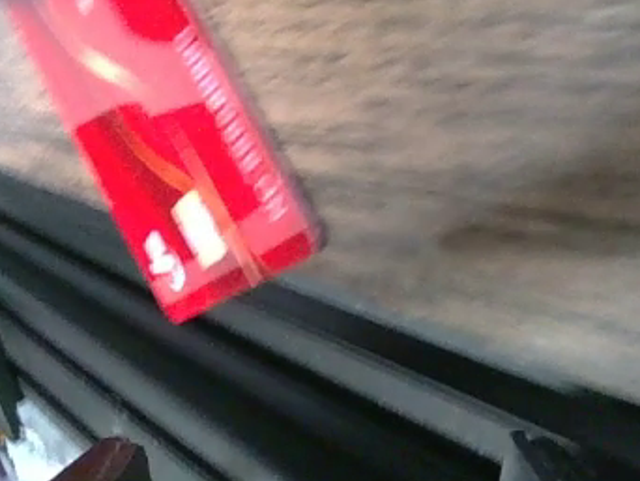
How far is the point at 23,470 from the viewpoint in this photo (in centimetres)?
32.3

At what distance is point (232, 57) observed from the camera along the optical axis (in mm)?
88

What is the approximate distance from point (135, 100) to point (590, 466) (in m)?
0.08

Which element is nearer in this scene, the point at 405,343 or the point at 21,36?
the point at 405,343

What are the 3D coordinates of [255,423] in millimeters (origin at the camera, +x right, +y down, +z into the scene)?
(-12, 34, 136)

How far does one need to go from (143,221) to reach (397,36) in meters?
0.07

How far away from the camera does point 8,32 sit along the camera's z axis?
0.455ft

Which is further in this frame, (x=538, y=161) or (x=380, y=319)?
(x=380, y=319)

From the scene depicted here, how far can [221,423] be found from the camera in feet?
0.46

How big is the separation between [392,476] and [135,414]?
0.09 metres

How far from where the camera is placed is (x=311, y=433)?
127 mm

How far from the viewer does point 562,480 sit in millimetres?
80

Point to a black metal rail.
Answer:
(468,425)

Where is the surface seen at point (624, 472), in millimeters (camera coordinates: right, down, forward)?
(33, 25, 79)

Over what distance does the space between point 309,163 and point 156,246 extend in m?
0.05

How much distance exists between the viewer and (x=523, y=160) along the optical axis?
2.50 inches

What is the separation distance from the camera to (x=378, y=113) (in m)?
0.07

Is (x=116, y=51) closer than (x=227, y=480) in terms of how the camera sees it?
Yes
